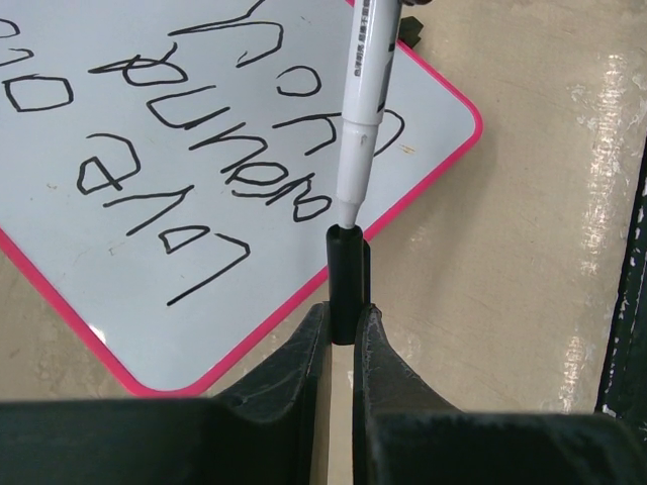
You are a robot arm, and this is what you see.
How much distance separates the camera from the spot at (x=489, y=330)? 32.1 centimeters
does the spot at (x=214, y=83) sit further than 50 centimeters away from the lens no
Which has the lower depth value, the spot at (x=198, y=368) or the spot at (x=483, y=29)? the spot at (x=198, y=368)
Please give distance of the spot at (x=489, y=330) from the spot at (x=385, y=243). 10.6 centimeters
Which is closer: the spot at (x=385, y=243), the spot at (x=472, y=126)? the spot at (x=472, y=126)
Estimate the camera's range to the spot at (x=576, y=89). 30.7 centimeters
